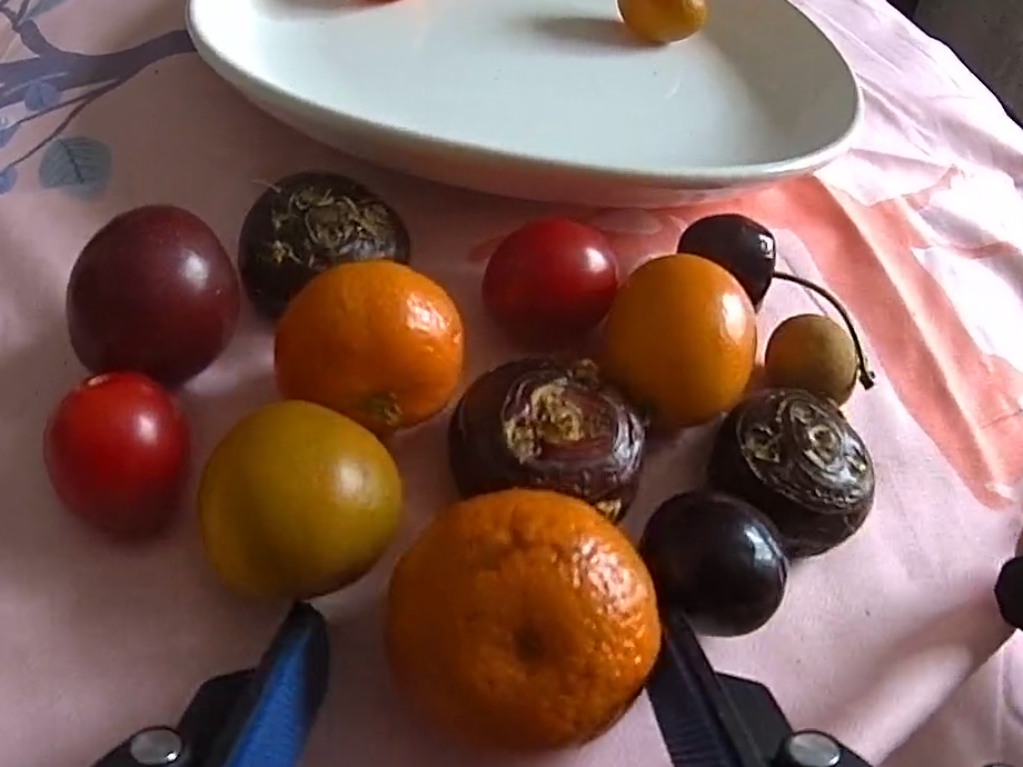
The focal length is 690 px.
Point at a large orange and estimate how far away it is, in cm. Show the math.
Location: (683, 335)
Edge pixels: (625, 281), (741, 397)
Apparent size = √((741 − 625)² + (397 − 281)²) = 164 px
Physical size ≈ 3.6 cm
Distance = focal length × physical size ÷ apparent size = 690 × 3.6 ÷ 164 = 15.1 cm
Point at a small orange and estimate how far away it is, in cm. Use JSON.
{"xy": [523, 630], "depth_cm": 9.6}
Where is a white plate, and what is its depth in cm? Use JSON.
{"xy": [510, 79], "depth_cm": 21.8}
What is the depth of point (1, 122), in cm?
19.5
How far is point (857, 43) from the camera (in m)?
0.305
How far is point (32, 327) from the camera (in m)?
0.151
